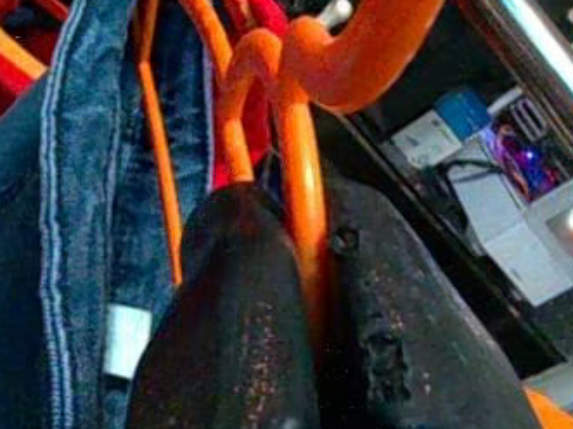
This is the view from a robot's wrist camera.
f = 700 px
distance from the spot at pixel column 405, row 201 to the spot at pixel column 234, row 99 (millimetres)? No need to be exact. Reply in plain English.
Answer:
The spot at pixel column 234, row 99 lies at a distance from the spot at pixel column 405, row 201 of about 1026 millimetres.
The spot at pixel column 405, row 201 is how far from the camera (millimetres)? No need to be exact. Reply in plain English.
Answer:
The photo places the spot at pixel column 405, row 201 at a depth of 1122 millimetres.
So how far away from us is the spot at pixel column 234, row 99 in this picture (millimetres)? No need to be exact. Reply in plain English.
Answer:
The spot at pixel column 234, row 99 lies at roughly 115 millimetres from the camera.
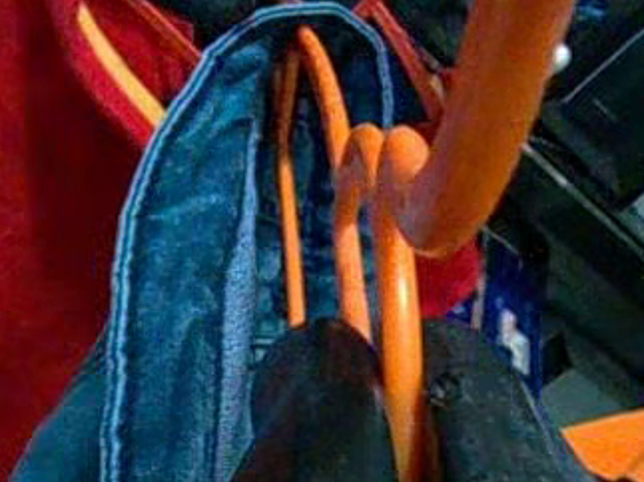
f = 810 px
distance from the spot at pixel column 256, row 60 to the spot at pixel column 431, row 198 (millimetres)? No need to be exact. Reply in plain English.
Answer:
The spot at pixel column 431, row 198 lies at a distance from the spot at pixel column 256, row 60 of about 131 millimetres.
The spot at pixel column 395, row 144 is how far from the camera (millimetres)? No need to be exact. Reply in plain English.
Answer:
The photo places the spot at pixel column 395, row 144 at a depth of 83 millimetres.
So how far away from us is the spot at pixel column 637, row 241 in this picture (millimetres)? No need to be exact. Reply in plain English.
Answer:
The spot at pixel column 637, row 241 lies at roughly 1087 millimetres from the camera.
